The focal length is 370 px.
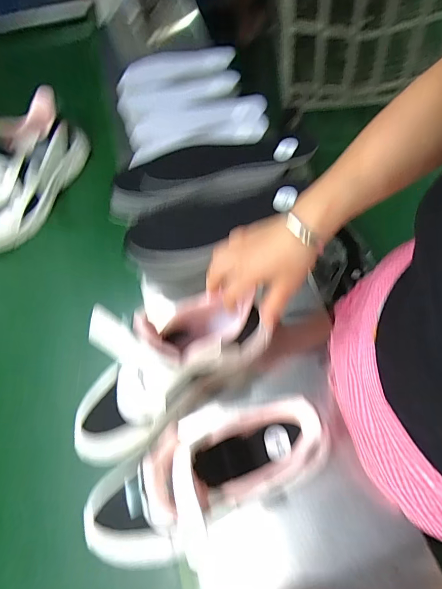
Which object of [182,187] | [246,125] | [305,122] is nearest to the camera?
[182,187]

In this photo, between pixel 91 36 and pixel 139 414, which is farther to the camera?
pixel 91 36

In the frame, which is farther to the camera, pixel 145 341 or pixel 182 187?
pixel 182 187

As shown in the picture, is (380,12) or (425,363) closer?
(425,363)

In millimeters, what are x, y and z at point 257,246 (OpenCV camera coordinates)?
(38, -49, 367)

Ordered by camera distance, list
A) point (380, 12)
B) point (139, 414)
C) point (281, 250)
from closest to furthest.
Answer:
point (281, 250), point (139, 414), point (380, 12)

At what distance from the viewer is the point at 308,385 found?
55.7cm

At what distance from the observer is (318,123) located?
5.259ft

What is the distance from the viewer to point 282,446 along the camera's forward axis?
398 mm

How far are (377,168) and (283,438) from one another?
0.297 meters

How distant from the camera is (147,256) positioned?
0.476m

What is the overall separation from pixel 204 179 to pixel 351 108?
1365 millimetres

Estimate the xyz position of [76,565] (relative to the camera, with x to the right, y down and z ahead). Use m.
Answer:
(-0.188, 0.359, 0.517)

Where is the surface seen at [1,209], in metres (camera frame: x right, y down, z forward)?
(-0.349, -0.138, 0.629)

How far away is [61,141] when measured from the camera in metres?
0.658

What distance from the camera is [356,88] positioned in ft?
4.678

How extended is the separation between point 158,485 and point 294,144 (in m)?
0.436

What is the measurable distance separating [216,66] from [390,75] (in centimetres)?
109.4

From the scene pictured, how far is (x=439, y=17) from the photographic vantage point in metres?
1.261

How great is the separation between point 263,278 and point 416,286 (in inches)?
5.66

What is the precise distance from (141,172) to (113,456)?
36.1 centimetres

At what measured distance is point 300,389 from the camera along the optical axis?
55.5cm

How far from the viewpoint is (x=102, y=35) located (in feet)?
3.065
